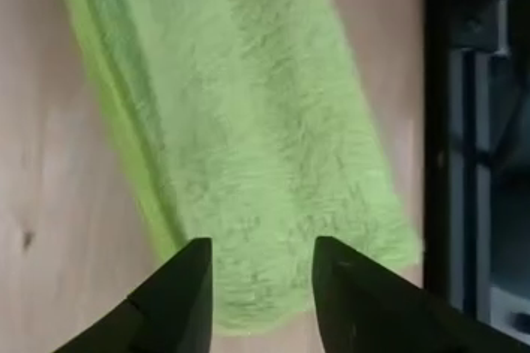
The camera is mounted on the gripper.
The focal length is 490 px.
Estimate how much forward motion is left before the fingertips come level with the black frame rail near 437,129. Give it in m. 0.097 m
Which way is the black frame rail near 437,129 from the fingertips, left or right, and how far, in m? 0.080 m to the right
